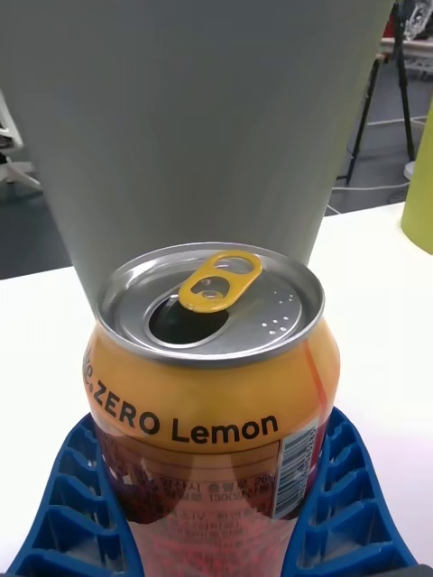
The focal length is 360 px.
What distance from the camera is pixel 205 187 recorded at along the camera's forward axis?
14.6 centimetres

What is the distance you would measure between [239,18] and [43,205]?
2112 millimetres

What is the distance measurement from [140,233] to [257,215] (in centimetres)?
5.4

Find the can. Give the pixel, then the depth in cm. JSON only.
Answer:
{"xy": [212, 379], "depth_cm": 7.6}

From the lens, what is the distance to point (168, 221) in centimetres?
15.6

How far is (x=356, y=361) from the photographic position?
25.4cm

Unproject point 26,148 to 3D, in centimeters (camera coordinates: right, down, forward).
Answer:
(-8.9, -6.7, 16.5)

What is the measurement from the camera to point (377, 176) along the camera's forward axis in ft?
7.590

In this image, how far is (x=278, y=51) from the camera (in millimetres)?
117

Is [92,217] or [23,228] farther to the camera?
[23,228]

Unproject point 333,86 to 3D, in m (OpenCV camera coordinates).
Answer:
(0.047, -0.081, 0.139)

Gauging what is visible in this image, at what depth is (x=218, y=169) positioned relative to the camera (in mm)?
141

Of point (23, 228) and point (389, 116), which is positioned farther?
point (389, 116)

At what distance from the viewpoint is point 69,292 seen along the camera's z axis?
0.306m

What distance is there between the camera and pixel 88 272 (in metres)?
0.202

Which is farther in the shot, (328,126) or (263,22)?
(328,126)

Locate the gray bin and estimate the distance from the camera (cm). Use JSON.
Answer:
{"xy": [198, 117], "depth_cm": 12.6}

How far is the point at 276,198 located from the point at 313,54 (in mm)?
56
